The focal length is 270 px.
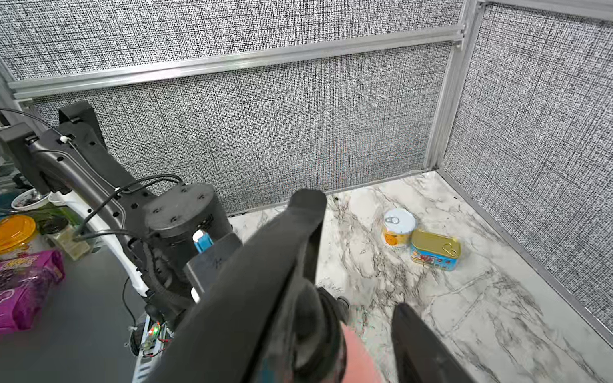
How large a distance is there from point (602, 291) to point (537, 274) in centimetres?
9.9

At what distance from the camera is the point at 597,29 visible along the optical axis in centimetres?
41.9

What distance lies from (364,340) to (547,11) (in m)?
0.69

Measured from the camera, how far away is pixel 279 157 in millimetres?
759

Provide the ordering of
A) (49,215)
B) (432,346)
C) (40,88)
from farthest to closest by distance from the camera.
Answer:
1. (49,215)
2. (40,88)
3. (432,346)

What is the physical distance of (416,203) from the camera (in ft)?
2.52

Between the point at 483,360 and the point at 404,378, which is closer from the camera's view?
the point at 404,378

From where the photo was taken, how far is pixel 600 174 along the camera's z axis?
46.7cm

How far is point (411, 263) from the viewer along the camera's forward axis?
635 millimetres

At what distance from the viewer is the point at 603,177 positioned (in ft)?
1.52

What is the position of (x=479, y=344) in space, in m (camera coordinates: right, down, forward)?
(0.319, 0.259, 0.508)

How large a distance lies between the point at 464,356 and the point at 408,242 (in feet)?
0.73

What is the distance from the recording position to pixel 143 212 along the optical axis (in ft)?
0.98

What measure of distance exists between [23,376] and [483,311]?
2.822 ft

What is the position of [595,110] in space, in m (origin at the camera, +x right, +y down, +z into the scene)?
(0.509, -0.133, 0.451)

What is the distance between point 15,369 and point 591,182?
1.10m

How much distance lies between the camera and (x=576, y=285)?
549 millimetres

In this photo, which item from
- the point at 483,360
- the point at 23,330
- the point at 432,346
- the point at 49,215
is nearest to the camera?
the point at 432,346

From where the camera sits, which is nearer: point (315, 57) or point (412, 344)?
point (412, 344)

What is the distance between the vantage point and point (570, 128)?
1.626 ft

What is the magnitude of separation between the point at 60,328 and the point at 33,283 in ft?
0.36

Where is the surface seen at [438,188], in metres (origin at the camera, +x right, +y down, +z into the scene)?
(0.402, -0.013, 0.811)
